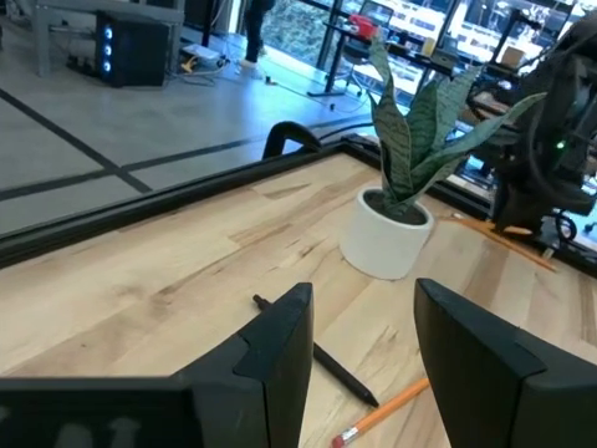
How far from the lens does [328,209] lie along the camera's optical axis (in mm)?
586

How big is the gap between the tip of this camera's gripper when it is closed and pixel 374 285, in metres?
0.360

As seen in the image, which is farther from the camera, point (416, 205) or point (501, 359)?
point (416, 205)

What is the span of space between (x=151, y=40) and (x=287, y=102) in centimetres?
149.4

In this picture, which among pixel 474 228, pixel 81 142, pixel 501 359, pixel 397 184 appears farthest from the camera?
pixel 81 142

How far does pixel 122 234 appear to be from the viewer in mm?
420

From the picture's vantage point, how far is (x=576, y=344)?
463 millimetres

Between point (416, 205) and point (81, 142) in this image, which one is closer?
point (416, 205)

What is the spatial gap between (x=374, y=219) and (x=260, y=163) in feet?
0.820

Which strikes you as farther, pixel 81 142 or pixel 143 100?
pixel 143 100

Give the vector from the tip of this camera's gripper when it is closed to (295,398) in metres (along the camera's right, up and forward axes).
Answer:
(-0.018, -0.014, -0.029)

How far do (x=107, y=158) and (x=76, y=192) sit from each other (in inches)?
16.33

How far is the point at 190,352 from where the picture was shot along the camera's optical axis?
31.9 centimetres

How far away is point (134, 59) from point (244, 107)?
3.212 ft

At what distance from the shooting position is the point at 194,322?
1.134 feet

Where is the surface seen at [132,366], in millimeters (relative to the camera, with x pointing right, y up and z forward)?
(-120, -103, 298)

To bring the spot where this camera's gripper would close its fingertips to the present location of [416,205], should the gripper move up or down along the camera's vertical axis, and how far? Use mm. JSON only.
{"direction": "up", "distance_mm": 43}

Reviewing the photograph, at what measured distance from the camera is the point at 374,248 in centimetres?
45.5

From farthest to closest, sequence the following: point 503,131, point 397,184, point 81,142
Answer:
point 81,142 > point 503,131 > point 397,184

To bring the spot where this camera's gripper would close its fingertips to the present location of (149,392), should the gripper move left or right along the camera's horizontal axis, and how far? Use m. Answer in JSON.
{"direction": "left", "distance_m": 0.031}

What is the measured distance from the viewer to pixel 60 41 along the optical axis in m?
3.420

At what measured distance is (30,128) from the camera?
2401 mm

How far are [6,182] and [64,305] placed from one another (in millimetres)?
1970

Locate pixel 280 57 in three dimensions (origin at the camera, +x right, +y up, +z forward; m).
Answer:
(-0.224, 2.147, 5.255)

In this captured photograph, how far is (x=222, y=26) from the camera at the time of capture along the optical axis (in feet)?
17.385

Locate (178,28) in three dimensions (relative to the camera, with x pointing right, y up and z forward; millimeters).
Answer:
(-1053, 1729, 3635)

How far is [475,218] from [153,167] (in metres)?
2.080
